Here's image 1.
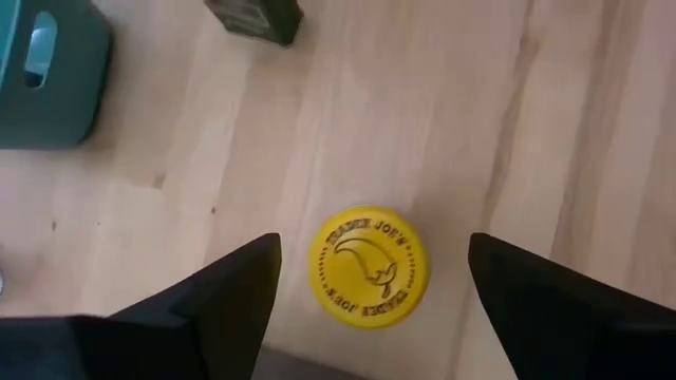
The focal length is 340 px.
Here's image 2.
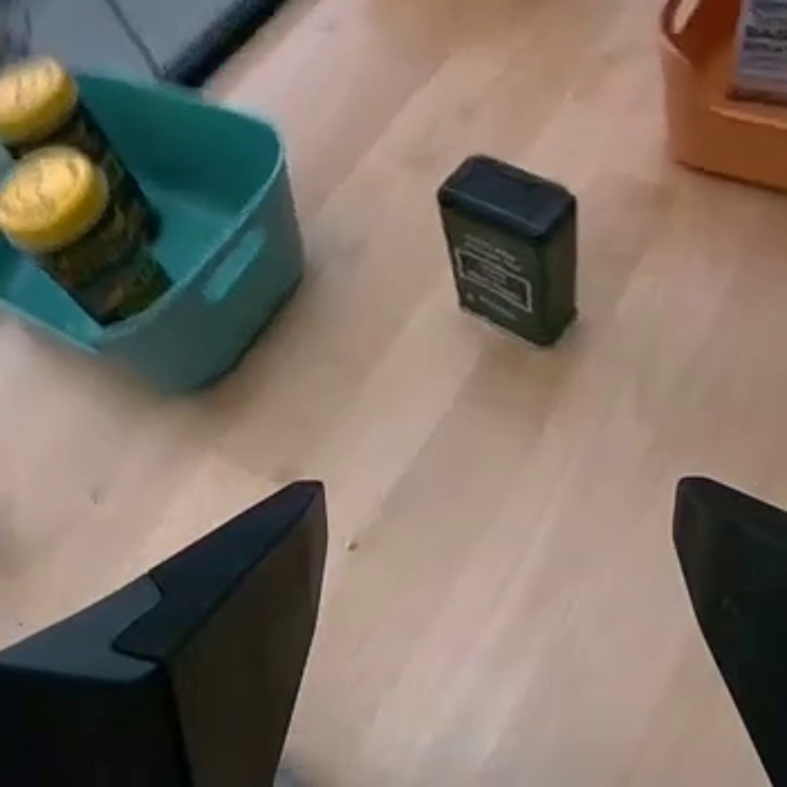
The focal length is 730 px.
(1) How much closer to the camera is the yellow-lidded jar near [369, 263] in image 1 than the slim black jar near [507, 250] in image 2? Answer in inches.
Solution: 7.3 inches
